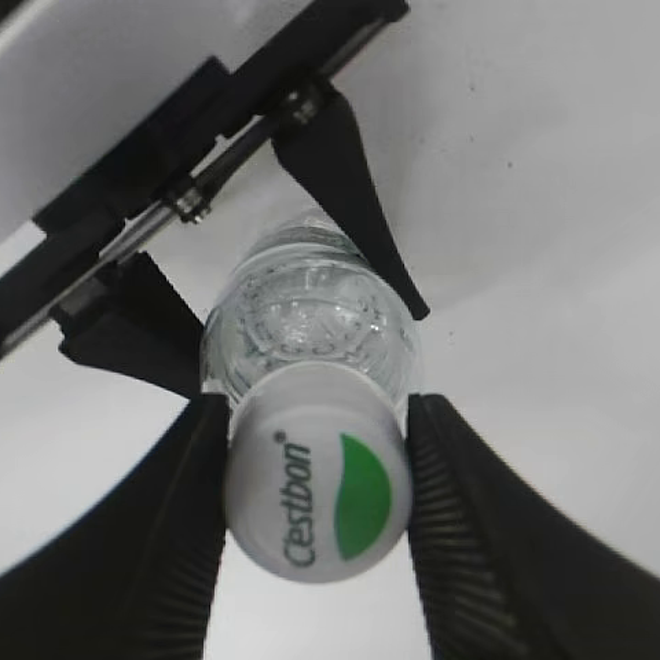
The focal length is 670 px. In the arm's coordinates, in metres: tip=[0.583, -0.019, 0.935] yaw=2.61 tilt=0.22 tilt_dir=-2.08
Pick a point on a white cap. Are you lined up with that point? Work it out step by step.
White cap: at (318, 472)
Spot straight below the gripper: (319, 446)
Error right in the picture: about -0.001 m
Error up in the picture: about 0.003 m
Picture right, in the arm's axes = (cos(yaw), sin(yaw)) = (cos(2.61), sin(2.61)) = (-0.862, 0.507)
Picture up, in the arm's axes = (-sin(yaw), cos(yaw)) = (-0.507, -0.862)
Move = error right * picture right + error up * picture up = -0.001 * (-0.862, 0.507) + 0.003 * (-0.507, -0.862) = (-0.001, -0.003) m
New position = tip + move = (0.583, -0.019) + (-0.001, -0.003) = (0.582, -0.022) m
Length of the move = sqrt((-0.001)^2 + (-0.003)^2) = 0.003 m
Lined up (within 0.02 m)? 0.003 < 0.02, so yes
